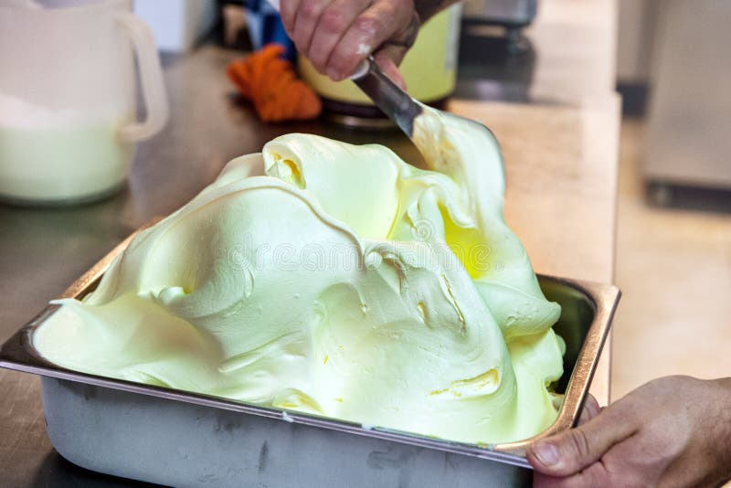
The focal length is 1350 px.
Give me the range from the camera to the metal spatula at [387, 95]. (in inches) Roughly 42.9 in
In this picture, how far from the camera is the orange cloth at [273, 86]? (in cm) Roughly 150.9 cm
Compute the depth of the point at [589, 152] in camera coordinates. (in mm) Roughly 1497 mm
